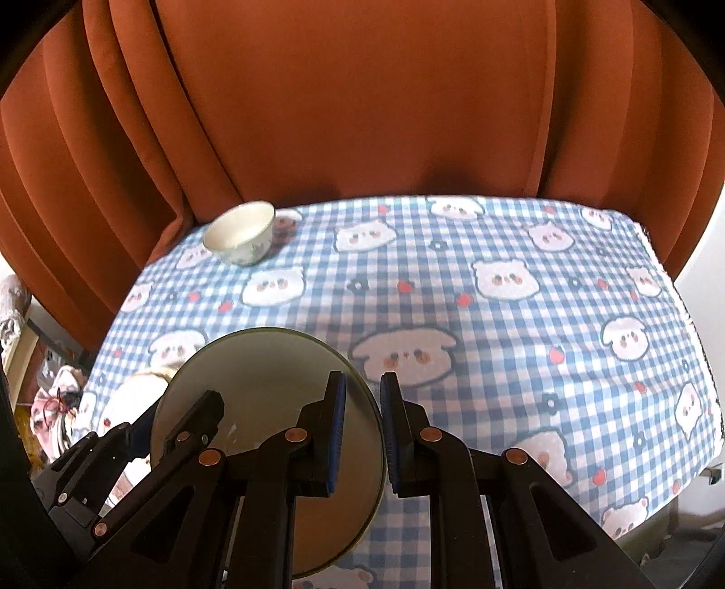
Operator: Is the point at 278,357 farther from the camera than the point at 412,340, or is it the other way around?
Robot: point at 412,340
Operator: Is the point at 415,260 farther from the camera than the point at 328,393, or is it the other way around?
Robot: point at 415,260
Operator: Camera-to-point at 563,342 range, in centimeters?
Robot: 28.4
Operator: Is the point at 371,74 less than 70 cm away from where the picture was taken? (Y/N)
Robot: Y
Operator: Check whether the distance from the camera to the point at 365,337 exceeds 10 cm. (Y/N)
Robot: Y
Operator: How far is the point at 415,260 to the point at 278,357, in centimeters?
Robot: 30.4
